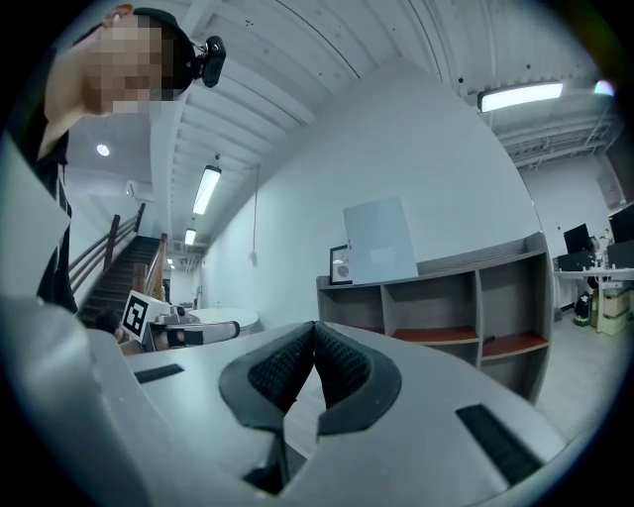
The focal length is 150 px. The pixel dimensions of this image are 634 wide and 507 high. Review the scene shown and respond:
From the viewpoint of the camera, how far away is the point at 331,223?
0.879m

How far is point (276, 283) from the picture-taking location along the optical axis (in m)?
1.192

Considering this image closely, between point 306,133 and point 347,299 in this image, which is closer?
point 347,299

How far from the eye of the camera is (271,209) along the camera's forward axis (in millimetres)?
1390

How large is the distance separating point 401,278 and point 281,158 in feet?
5.153

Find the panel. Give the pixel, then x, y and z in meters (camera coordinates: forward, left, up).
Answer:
(378, 241), at (0.547, -0.234, 0.038)

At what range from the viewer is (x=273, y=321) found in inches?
45.98

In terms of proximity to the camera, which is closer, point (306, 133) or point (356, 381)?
point (356, 381)

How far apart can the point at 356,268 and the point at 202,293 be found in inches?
208.69

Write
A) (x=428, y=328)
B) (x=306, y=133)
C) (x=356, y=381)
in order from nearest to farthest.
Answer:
1. (x=356, y=381)
2. (x=428, y=328)
3. (x=306, y=133)

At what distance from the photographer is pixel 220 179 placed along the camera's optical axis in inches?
76.00

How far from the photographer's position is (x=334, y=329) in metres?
0.097

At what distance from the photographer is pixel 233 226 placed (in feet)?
7.184

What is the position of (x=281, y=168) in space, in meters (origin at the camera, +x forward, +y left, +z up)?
(1.380, 0.362, 0.831)

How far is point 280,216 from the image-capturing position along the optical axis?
126.7 centimetres

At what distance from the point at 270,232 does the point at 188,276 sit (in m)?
5.302

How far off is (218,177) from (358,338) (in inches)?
80.08

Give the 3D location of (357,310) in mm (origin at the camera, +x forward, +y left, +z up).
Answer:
(686, -192, -290)
